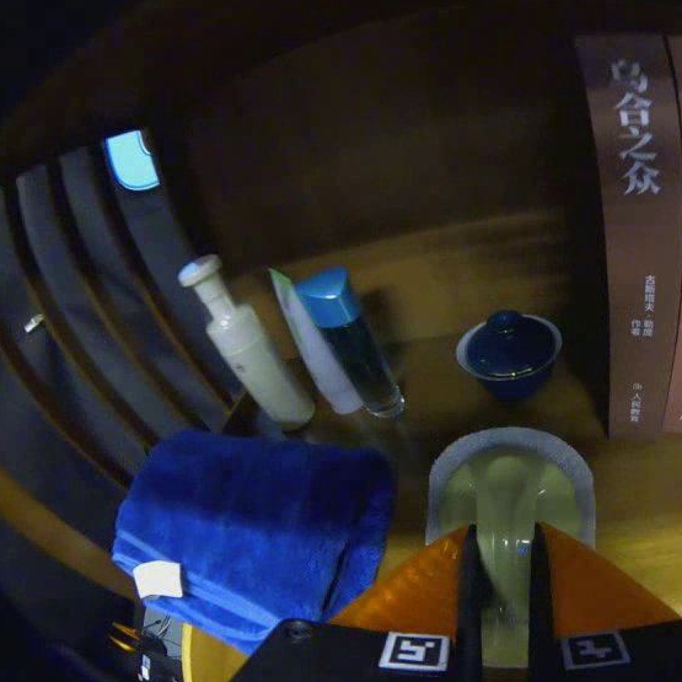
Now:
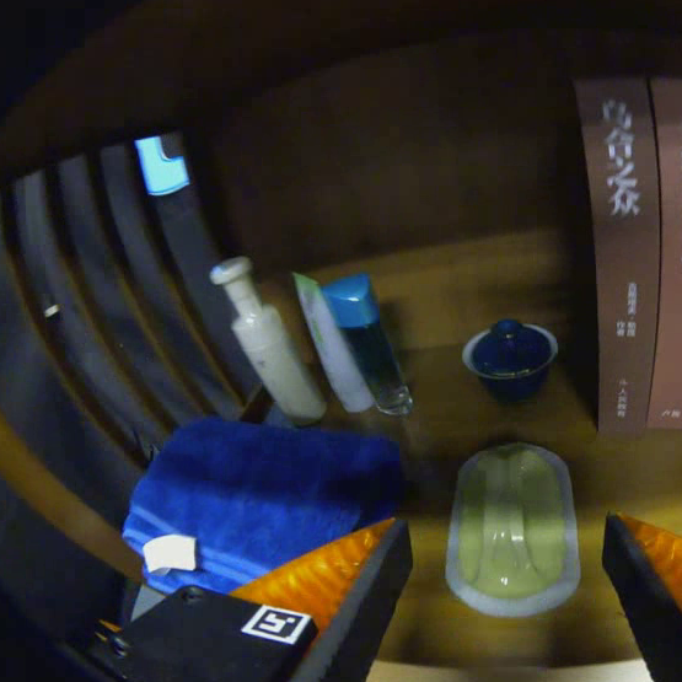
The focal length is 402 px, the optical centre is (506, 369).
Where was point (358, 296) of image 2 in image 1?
[335, 293]
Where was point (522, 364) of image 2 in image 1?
[524, 362]
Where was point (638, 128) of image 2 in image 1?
[655, 92]
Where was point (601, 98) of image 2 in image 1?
[609, 59]
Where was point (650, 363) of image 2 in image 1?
[669, 363]
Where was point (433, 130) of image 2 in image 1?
[416, 104]
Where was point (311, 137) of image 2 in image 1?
[284, 119]
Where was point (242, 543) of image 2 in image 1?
[225, 572]
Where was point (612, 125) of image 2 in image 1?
[624, 89]
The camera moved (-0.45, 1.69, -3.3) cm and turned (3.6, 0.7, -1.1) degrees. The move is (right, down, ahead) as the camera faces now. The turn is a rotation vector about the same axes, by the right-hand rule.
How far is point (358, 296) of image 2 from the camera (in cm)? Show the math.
Same point in image 1: (335, 293)
Lens distortion: too large to triangulate
Estimated depth ≈ 26.7 cm
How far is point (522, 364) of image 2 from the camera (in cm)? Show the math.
Same point in image 1: (524, 362)
Lens distortion: small
With the camera's turn undone = (524, 362) rotated by (-3.6, -0.7, 1.1) degrees = (519, 388)
Disparity in y = 388 − 364 = 24 px
Pixels from centre = 388 − 369 = 19 px
Depth = (focal length × move down − pixels from centre × move ahead) ÷ disparity = (402 × 1.69 − 19 × (-3.3)) ÷ 24 = (679.38 − (-62.7)) ÷ 24 = 742.08 ÷ 24 = 30.9 cm
